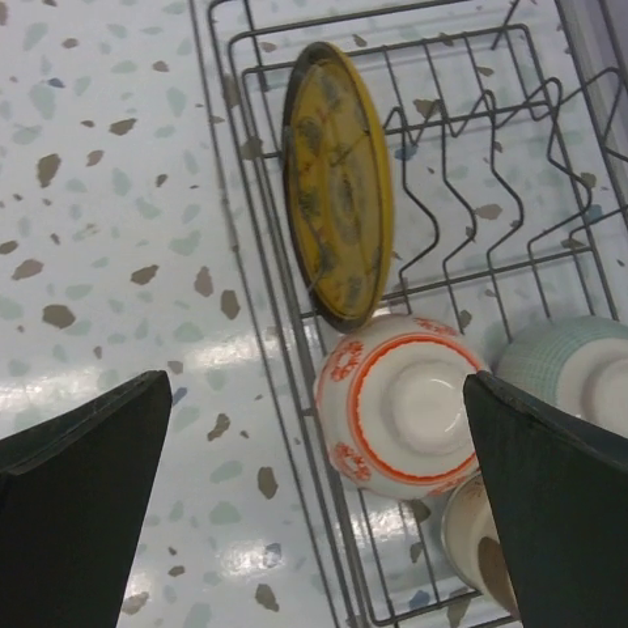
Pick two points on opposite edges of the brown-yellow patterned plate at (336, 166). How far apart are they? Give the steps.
Real size ≈ 14.5 cm
Opposite edges: (323, 41), (352, 330)
Size in pixels = √((352 − 323)² + (330 − 41)²) = 290 px
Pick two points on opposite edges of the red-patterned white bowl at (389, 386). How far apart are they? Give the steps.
Real size ≈ 10.2 cm
Opposite edges: (391, 497), (404, 315)
Size in pixels = √((404 − 391)² + (497 − 315)²) = 182 px
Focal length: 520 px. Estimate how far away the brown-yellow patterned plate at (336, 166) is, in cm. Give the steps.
Distance = focal length × real size / size in pixels = 520 × 14.5 / 290 = 26.0 cm
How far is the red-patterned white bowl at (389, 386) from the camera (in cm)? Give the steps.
Distance = focal length × real size / size in pixels = 520 × 10.2 / 182 = 29.1 cm
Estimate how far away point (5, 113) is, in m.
0.352
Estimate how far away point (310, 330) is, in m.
0.349
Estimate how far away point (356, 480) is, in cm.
29.4
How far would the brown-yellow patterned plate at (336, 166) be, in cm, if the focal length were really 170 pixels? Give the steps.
Distance = focal length × real size / size in pixels = 170 × 14.5 / 290 = 8.5 cm
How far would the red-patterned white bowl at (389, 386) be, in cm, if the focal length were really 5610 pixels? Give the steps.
Distance = focal length × real size / size in pixels = 5610 × 10.2 / 182 = 314.4 cm
